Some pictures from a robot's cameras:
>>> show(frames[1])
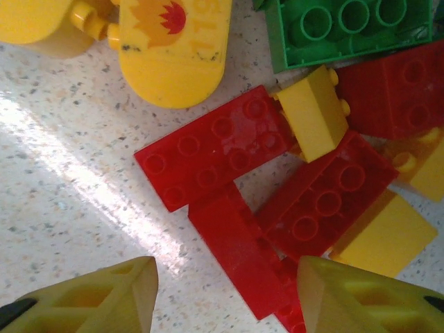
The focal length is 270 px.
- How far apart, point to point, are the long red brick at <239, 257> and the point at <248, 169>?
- 3.9 centimeters
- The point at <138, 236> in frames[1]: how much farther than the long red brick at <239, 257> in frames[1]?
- 2.6 centimeters
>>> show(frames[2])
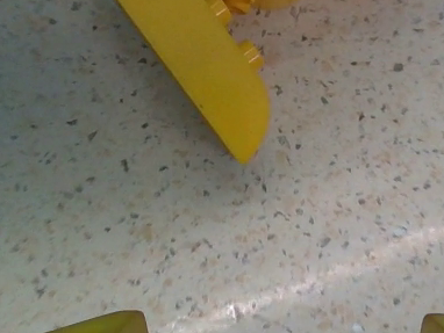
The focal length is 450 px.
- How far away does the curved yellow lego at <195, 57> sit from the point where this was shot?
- 12.6 centimeters
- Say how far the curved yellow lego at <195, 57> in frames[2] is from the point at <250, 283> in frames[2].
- 8.6 centimeters
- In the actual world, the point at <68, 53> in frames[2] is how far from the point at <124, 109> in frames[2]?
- 2.5 centimeters
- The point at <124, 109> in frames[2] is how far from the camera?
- 15.7 centimeters
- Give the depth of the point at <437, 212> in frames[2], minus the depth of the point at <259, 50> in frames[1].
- 3.9 centimeters
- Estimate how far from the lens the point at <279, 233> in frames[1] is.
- 12.9 centimeters
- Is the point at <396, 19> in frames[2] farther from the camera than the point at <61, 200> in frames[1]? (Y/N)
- Y
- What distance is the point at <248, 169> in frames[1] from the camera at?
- 12.2 centimeters
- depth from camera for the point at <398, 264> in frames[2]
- 16.9 centimeters
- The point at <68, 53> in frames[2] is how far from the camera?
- 15.4 centimeters
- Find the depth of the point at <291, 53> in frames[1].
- 11.7 centimeters
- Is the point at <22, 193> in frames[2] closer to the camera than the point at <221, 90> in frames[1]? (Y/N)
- N
